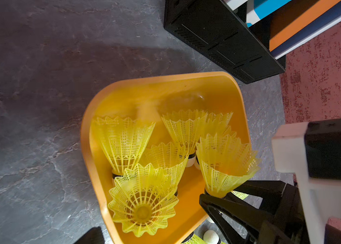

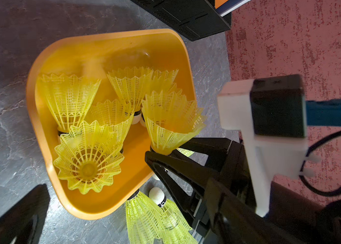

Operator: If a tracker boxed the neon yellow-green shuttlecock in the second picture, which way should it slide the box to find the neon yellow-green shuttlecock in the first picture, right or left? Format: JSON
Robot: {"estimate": "right"}
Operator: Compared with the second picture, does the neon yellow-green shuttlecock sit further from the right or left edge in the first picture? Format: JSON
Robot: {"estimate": "left"}
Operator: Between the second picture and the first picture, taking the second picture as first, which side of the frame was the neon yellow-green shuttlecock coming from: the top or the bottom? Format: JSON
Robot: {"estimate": "the top"}
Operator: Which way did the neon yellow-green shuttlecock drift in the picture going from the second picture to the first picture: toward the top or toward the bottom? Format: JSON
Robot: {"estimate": "toward the bottom"}
